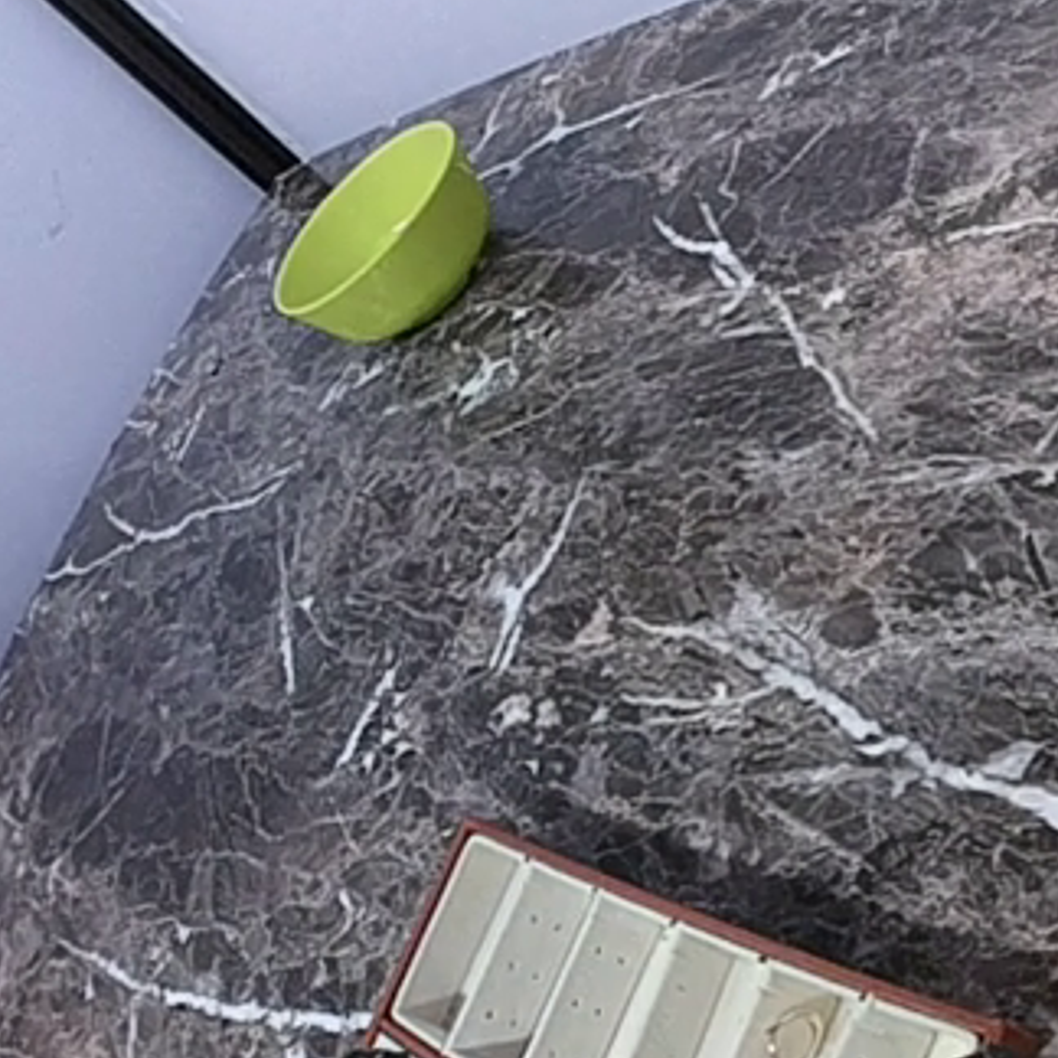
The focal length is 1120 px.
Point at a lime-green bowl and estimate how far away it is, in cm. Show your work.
Location: (419, 249)
Endpoints: (313, 324), (470, 167)
Apparent span = √((470 - 313)² + (324 - 167)²) = 222 px
Actual span ≈ 9.6 cm
Depth = focal length · actual span / apparent span = 1120 · 9.6 / 222 = 48.4 cm
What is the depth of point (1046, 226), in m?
0.30
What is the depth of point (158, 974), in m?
0.37
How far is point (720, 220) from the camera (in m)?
0.40
